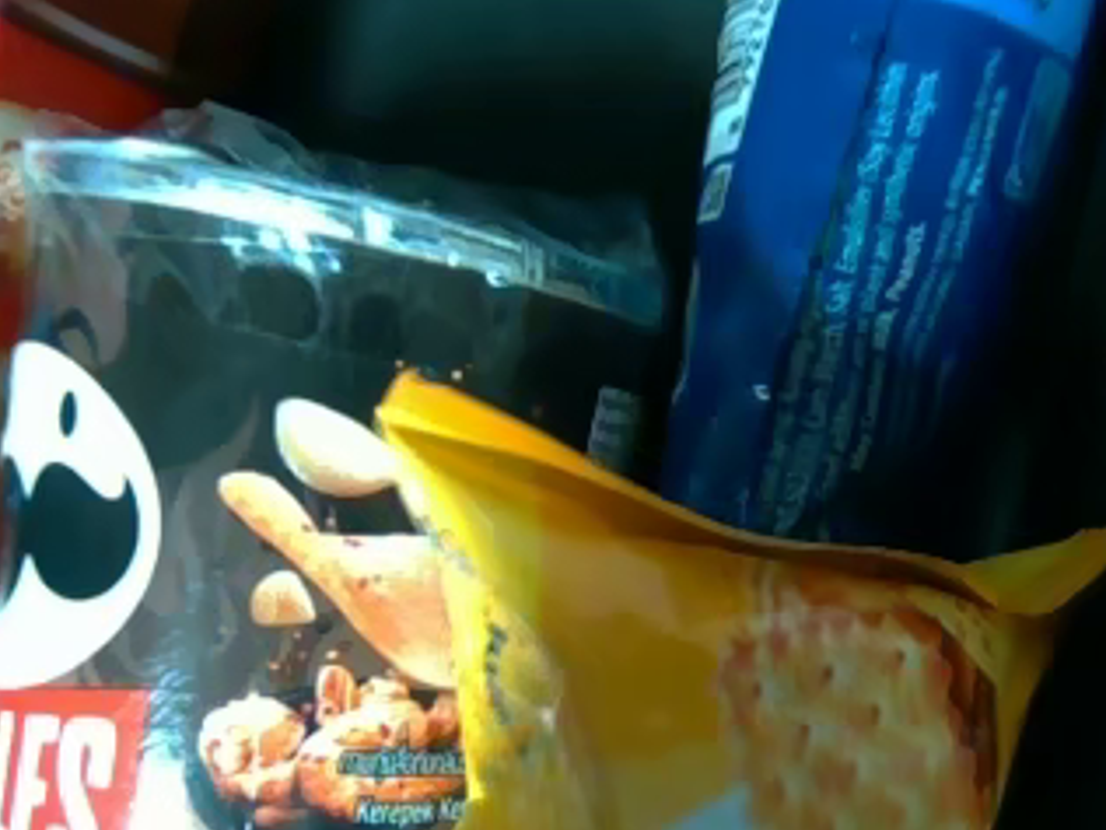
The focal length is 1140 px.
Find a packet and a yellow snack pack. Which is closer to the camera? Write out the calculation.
Packet: at (897, 61), depth ~ 11.4 cm
Yellow snack pack: at (743, 695), depth ~ 8.4 cm
Comparison: 8.4 < 11.4
Answer: yellow snack pack
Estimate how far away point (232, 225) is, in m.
0.10
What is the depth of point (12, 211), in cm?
12.4
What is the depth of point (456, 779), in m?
0.11
